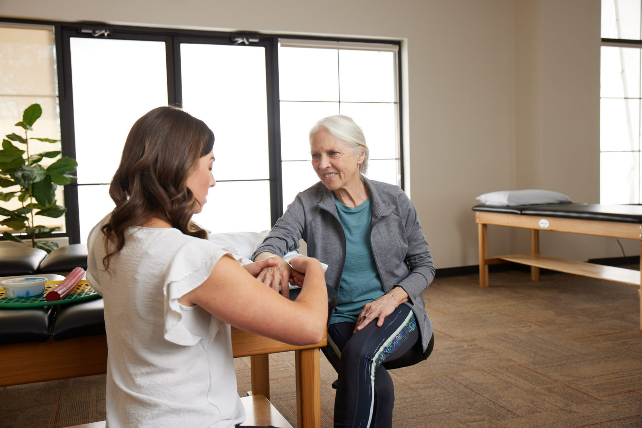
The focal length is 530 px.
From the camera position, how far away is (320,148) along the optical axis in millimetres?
1679

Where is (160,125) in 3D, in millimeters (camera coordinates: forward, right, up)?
(852, -260, 143)

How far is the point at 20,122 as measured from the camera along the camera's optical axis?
128 inches

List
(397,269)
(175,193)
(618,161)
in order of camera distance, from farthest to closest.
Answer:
1. (618,161)
2. (397,269)
3. (175,193)

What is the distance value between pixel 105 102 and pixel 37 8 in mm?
715

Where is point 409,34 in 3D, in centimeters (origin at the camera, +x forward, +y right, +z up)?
(437, 74, 149)

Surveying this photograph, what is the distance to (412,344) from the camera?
152 centimetres

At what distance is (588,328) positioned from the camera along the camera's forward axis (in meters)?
2.99

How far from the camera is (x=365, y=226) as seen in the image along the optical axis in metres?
1.66

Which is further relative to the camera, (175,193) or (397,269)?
(397,269)

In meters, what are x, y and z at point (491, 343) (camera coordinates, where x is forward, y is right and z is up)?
(2.80, 0.91, -0.69)

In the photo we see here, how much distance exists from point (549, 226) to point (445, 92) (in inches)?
61.5

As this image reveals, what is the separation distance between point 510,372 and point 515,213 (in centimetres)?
170

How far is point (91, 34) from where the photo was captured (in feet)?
12.1

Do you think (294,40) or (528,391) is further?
(294,40)

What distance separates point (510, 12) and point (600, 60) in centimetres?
90

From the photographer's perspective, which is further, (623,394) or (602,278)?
(602,278)

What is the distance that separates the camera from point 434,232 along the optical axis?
179 inches

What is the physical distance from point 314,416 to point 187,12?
335 cm

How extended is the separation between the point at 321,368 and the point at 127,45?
107 inches

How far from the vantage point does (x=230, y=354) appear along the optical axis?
3.14ft

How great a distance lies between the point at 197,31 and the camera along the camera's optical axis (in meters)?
3.91

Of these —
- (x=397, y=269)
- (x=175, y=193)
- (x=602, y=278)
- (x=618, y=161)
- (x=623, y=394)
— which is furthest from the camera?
(x=618, y=161)
